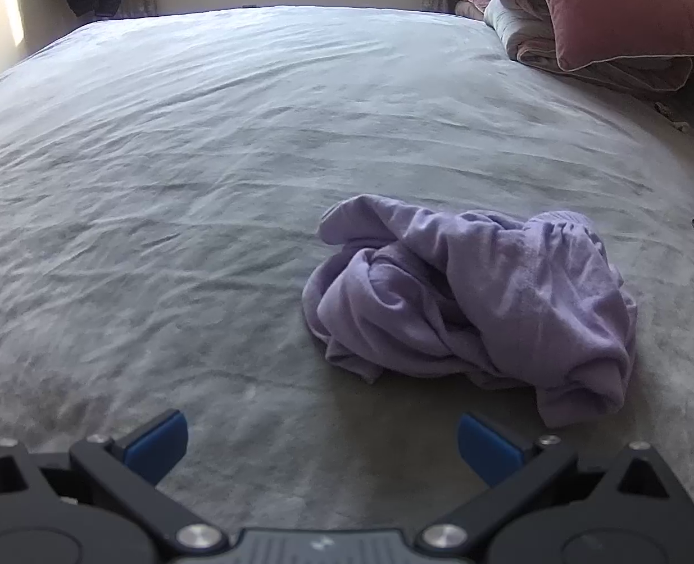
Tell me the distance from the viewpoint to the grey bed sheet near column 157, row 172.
36.1 cm

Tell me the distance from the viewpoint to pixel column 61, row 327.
22.2 cm

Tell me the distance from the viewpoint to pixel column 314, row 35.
83.2 cm

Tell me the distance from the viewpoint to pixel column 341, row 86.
54.7 cm

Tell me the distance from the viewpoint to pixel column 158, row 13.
208.0 cm

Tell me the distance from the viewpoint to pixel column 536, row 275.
19.0 cm

